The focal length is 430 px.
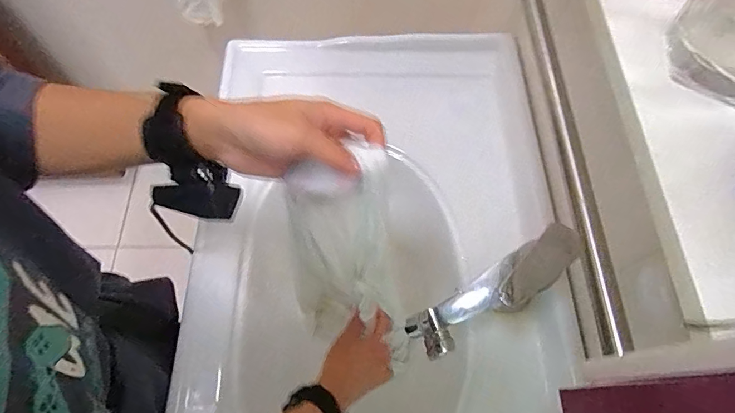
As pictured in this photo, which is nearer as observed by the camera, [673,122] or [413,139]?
[673,122]

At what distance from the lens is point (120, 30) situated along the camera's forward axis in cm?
93.9

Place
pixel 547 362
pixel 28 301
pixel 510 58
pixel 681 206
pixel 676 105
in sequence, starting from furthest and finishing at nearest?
pixel 510 58 > pixel 547 362 > pixel 28 301 > pixel 676 105 > pixel 681 206

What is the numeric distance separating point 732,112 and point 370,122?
213mm

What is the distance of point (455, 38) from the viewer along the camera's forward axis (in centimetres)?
69.4

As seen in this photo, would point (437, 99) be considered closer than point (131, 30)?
Yes

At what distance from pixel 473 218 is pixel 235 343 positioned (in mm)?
349

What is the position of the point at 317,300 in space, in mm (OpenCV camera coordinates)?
(-63, 118, 537)

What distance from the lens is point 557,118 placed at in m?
0.33

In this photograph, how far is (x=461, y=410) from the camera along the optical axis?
537mm

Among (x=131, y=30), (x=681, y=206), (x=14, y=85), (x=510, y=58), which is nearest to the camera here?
(x=681, y=206)

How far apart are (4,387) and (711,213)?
0.37 m

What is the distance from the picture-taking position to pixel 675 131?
0.21 m

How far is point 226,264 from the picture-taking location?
0.55 m

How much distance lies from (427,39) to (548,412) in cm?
56.3

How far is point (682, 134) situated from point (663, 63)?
4.5cm

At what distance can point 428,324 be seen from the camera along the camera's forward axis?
0.44 metres

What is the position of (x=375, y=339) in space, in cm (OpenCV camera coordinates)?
(0.9, 15.9, 51.0)

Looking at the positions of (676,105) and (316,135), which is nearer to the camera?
(676,105)

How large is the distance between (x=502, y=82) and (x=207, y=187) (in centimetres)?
50.3

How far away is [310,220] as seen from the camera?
1.197 feet

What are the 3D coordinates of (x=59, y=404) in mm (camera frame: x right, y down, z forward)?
(-196, 126, 273)

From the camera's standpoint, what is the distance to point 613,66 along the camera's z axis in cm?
23.4
